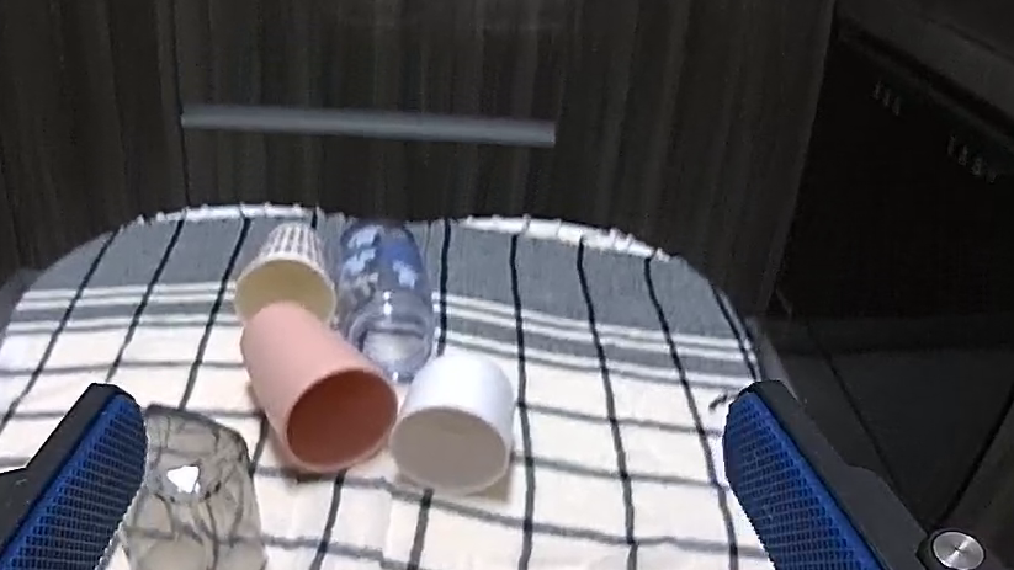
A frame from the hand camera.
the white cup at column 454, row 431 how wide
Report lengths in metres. 0.062 meters.
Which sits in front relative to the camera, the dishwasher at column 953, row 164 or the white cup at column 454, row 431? The white cup.
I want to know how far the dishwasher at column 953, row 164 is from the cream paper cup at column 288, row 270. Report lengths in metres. 0.674 meters.
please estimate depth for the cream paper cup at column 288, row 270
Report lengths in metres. 0.518 meters.
